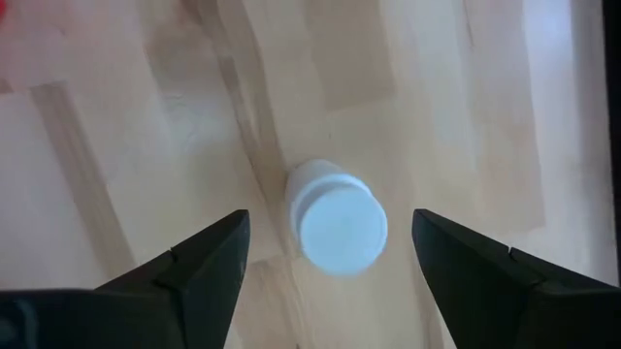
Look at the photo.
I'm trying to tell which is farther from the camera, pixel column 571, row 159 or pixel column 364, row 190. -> Pixel column 571, row 159.
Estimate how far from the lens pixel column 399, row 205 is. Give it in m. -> 0.204 metres.
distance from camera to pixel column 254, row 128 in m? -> 0.184 metres.
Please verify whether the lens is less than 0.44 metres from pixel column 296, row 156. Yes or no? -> Yes.
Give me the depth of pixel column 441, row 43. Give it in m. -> 0.191 metres.
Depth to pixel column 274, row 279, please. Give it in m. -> 0.200 metres.
